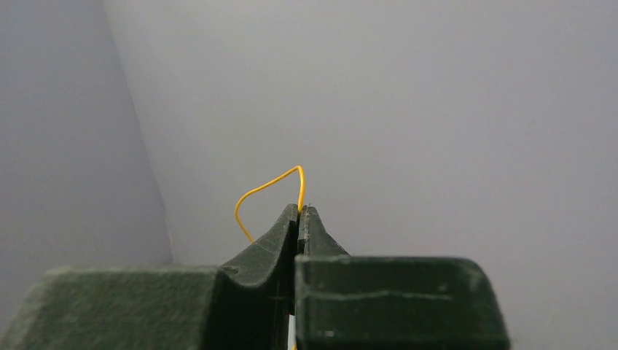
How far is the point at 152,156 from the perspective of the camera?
2.521 ft

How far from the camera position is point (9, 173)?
56.1 centimetres

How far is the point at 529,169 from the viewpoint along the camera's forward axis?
32.8cm

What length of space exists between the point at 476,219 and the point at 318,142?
0.235 m

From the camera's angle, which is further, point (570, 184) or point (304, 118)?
point (304, 118)

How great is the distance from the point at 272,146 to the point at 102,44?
0.437m

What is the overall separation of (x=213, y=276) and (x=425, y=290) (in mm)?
22

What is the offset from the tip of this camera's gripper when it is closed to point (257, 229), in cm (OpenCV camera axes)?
(-11.0, 9.4, 49.3)

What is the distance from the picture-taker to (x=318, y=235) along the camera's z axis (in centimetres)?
10.1

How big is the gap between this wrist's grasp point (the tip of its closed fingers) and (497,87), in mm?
273

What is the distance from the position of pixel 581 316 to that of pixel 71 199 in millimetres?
871

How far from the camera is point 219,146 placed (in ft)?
1.992

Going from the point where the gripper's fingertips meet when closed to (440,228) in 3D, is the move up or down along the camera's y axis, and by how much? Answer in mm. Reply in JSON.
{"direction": "down", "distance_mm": 53}

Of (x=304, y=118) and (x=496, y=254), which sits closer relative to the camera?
(x=496, y=254)

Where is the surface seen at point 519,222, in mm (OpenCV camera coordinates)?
(232, 56, 355)

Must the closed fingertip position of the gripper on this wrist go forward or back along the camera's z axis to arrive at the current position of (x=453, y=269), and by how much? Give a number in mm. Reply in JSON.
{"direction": "back", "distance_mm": 116}

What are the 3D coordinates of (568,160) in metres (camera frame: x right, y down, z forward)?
(0.249, -0.013, 0.307)

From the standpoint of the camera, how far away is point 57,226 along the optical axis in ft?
2.112

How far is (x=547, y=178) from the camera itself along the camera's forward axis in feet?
1.058

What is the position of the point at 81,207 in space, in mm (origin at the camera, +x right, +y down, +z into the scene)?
(-503, 73, 675)

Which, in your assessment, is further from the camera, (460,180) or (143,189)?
(143,189)

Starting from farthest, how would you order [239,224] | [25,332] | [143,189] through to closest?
[143,189]
[239,224]
[25,332]

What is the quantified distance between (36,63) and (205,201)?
0.390 metres

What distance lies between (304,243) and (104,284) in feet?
0.217

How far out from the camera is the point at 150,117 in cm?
70.5

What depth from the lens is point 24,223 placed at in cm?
59.7

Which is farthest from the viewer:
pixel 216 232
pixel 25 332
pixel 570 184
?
pixel 216 232
